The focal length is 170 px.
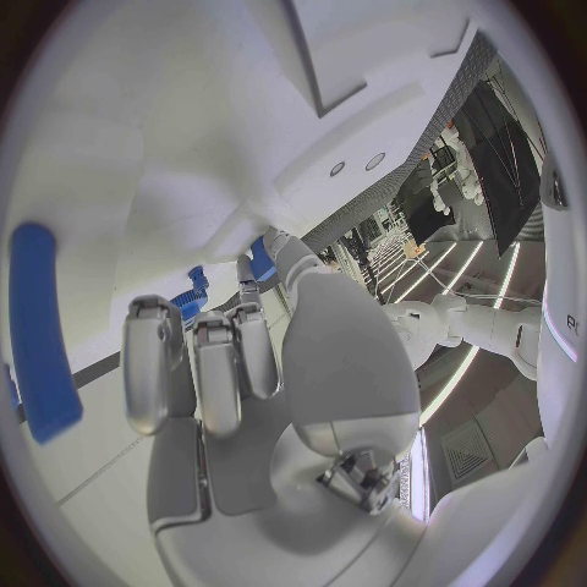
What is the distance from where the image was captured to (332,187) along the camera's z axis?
5.22 inches

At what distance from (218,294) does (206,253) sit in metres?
0.144

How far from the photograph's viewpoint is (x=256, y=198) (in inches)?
3.93

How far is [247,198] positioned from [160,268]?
0.070m

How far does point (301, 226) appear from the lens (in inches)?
7.67

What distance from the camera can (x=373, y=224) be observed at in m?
2.235

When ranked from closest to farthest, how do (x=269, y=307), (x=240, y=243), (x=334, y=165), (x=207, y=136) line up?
1. (x=207, y=136)
2. (x=334, y=165)
3. (x=240, y=243)
4. (x=269, y=307)

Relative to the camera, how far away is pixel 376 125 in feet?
0.245

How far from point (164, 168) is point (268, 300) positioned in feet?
4.521

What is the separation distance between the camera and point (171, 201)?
0.194 feet

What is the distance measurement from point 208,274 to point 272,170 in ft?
0.368

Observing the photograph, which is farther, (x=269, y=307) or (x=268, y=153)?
(x=269, y=307)

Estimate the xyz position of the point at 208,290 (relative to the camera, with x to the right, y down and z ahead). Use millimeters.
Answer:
(-103, -4, 201)

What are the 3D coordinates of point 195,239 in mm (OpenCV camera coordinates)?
(-60, -29, 95)

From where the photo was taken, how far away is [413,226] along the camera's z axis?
2346 millimetres

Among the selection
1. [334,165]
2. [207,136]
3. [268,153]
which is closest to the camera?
[207,136]

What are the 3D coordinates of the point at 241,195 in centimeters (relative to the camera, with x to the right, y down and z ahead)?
(-2.7, -4.7, 8.8)

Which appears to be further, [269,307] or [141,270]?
[269,307]

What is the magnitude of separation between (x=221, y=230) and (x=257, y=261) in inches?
1.80

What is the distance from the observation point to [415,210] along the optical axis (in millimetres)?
2250

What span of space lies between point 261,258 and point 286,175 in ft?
0.221

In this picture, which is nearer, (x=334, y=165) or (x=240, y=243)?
(x=334, y=165)

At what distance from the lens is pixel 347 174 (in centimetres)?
12.4
